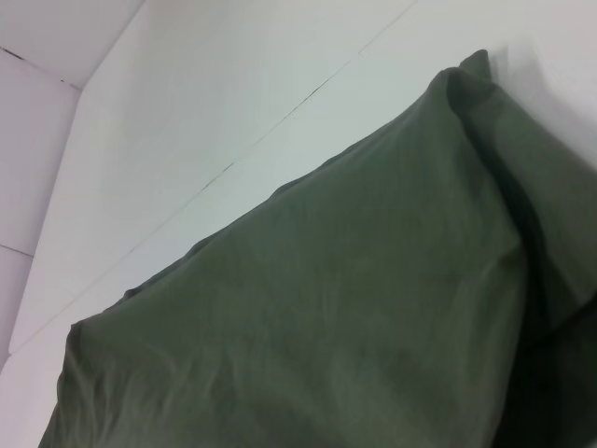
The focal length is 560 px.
how far away is the table @ <234, 84> from the camera in this shot
Answer:
55 centimetres
At what distance from the camera does the shirt @ <308, 327> appear?
Answer:
32 centimetres
Give me the range from the camera to the spot at <509, 256>.
Answer:
23 centimetres
Can you tell if the spot at <38, 237> is closer to the camera than the spot at <226, 30>?
Answer:
No
Range to the spot at <145, 49>?
Answer:
90 centimetres
